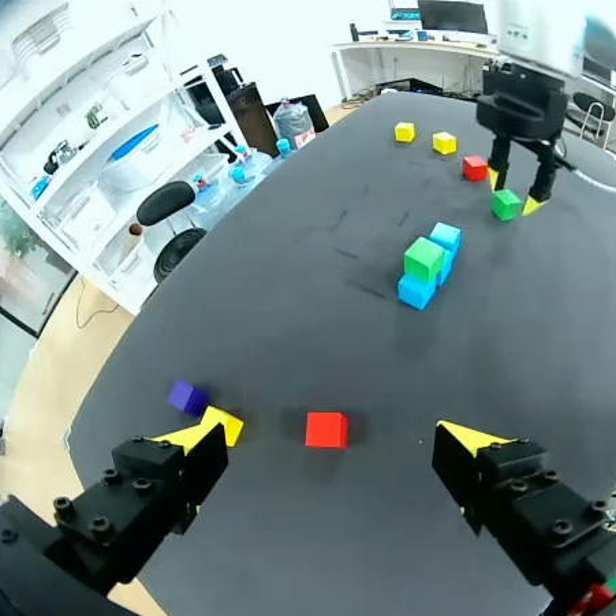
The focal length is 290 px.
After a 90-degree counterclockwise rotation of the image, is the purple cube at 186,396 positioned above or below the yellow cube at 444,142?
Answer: Below.
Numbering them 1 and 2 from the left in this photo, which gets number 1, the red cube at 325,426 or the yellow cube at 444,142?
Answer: The red cube.
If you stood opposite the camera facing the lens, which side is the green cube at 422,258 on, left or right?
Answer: Left.
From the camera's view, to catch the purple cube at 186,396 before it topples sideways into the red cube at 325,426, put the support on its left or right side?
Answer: Right.
